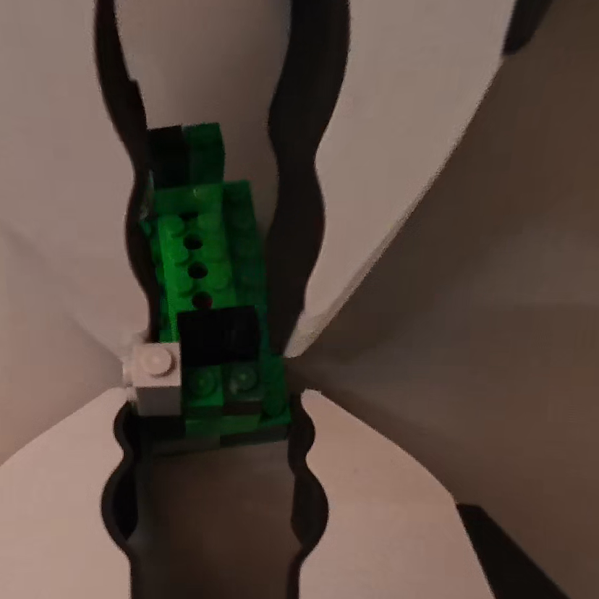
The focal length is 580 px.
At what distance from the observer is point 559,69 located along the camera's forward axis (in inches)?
8.37

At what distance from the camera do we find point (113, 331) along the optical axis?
0.096 m

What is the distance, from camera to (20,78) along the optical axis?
70 millimetres

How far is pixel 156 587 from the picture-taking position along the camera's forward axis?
119 millimetres

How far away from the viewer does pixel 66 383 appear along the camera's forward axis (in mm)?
140

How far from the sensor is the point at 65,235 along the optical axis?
8.1 cm

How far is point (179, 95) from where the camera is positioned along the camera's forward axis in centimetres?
18.9
